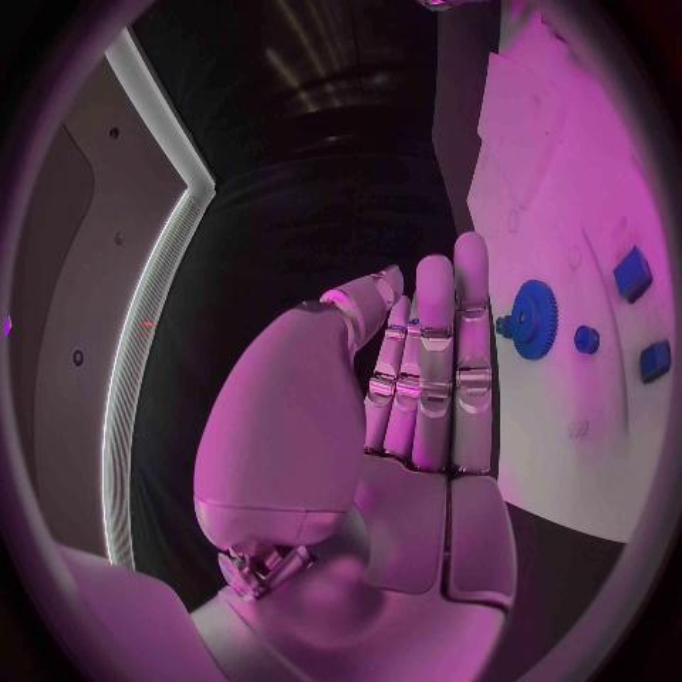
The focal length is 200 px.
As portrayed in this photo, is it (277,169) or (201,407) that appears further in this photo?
(277,169)

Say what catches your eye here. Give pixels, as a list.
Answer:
- gear (534, 317)

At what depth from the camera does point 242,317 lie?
2.923ft

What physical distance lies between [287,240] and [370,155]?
2.474 feet

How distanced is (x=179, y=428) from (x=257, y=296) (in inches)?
30.14

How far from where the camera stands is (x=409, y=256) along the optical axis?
80.5cm

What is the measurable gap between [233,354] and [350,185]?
3.258ft

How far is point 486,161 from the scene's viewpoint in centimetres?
19.5

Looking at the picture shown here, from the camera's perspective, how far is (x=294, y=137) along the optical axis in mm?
1189

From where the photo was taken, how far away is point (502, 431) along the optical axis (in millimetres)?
183

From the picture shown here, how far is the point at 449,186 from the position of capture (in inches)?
14.59

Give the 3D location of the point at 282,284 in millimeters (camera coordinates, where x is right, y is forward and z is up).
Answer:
(-296, 888, 223)

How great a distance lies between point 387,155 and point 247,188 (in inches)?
43.14

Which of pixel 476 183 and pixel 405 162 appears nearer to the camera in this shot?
pixel 476 183

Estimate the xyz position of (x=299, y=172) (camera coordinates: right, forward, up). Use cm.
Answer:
(-31.9, 116.1, 97.7)

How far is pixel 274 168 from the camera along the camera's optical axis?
1.264 metres

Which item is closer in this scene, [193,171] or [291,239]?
[291,239]

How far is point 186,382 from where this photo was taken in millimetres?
873
